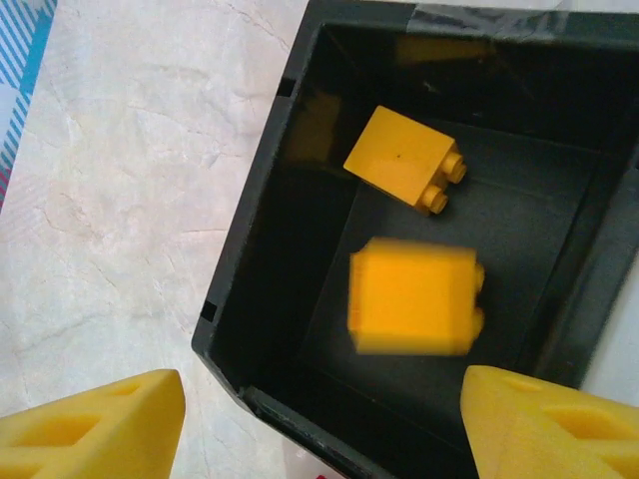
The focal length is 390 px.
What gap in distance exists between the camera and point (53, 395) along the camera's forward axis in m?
0.32

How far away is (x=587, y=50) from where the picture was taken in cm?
10.3

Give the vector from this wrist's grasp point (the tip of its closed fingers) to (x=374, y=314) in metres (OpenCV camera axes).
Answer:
(0.021, -0.007, 0.054)

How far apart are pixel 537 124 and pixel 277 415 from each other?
169 millimetres

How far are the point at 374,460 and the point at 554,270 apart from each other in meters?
0.11

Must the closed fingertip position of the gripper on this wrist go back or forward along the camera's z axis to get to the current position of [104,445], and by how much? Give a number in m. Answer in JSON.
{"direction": "back", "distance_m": 0.032}

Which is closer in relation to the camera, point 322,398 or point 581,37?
point 581,37

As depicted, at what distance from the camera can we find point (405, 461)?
15.6 centimetres

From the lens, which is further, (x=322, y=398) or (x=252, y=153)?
(x=252, y=153)

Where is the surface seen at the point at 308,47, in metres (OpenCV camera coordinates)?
(-0.002, -0.070, 0.141)

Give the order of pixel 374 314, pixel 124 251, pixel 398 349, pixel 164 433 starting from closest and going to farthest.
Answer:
1. pixel 164 433
2. pixel 374 314
3. pixel 398 349
4. pixel 124 251

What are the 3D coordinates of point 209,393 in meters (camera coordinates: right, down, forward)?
(-0.067, 0.097, 0.247)

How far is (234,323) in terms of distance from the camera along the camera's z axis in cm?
15.9

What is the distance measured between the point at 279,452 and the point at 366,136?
0.18 metres

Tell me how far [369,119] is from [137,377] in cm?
15.4

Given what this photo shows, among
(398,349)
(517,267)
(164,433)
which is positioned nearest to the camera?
(164,433)

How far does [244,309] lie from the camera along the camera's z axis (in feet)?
0.53

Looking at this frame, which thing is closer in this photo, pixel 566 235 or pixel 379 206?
pixel 566 235

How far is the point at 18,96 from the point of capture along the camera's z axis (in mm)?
426

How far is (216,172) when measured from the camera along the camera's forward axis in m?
0.26

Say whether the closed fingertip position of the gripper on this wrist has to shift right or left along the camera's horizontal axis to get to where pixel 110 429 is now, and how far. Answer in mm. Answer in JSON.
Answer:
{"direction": "left", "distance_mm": 35}

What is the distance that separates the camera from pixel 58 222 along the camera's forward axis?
0.34m

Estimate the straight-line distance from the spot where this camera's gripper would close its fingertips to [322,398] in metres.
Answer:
0.10

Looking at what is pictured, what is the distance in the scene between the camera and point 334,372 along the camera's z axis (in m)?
0.21

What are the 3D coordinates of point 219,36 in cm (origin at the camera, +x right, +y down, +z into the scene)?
(-6.7, -14.3, 27.2)

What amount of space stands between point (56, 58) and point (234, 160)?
0.25 metres

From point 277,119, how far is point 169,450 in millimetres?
110
